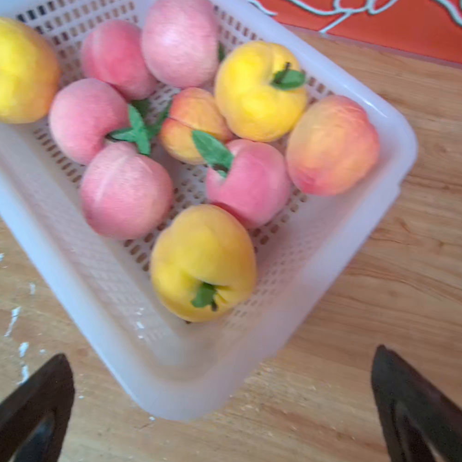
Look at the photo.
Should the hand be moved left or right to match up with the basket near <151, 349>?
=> Hmm, left.
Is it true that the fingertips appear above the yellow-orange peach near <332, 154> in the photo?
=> No.
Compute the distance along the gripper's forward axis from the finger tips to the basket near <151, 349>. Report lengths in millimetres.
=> Looks like 56 mm.
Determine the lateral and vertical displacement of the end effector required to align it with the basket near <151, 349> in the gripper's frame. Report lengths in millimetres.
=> The alignment correction needed for the basket near <151, 349> in the tool frame is 41 mm to the left and 63 mm down.
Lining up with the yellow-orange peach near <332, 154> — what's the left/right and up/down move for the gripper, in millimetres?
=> Just 79 mm to the right and 9 mm up.
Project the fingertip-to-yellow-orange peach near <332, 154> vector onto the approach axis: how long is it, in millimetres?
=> That'd be 155 mm.
